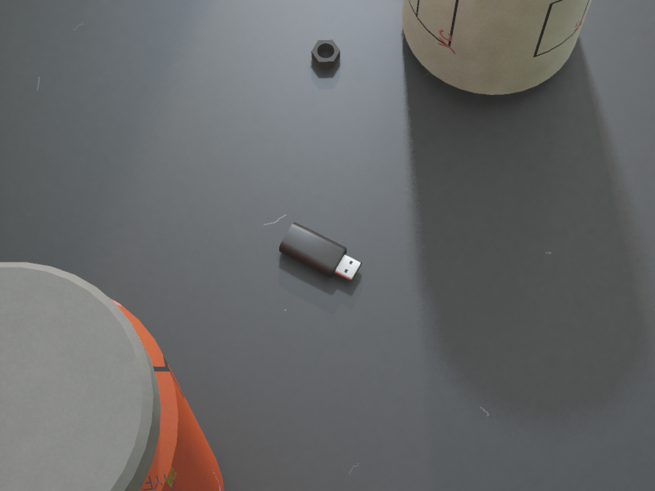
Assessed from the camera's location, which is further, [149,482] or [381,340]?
[381,340]

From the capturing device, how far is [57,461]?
0.227m

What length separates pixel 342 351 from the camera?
38.2cm

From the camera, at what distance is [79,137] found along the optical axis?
1.360 feet

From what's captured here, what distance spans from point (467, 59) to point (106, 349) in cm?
20.7

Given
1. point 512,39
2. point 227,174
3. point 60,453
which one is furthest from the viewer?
point 227,174

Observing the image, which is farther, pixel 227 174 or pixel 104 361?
pixel 227 174

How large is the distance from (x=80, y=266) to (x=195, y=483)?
13.4 cm

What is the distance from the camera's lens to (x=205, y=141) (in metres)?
0.413

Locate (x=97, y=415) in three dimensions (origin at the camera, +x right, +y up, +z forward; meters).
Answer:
(-0.048, -0.036, 0.230)

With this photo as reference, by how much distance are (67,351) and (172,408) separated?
0.095 ft

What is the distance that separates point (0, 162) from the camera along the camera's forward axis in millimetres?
411

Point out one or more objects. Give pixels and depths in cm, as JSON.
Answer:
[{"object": "nut", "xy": [325, 47], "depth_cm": 42.6}]

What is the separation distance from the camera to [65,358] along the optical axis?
9.25 inches

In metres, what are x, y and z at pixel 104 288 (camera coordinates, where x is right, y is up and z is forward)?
(-0.079, -0.015, 0.392)

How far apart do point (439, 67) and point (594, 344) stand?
0.381 ft

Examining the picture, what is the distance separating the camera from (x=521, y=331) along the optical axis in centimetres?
38.5

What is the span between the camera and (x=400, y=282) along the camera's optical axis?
0.392 metres
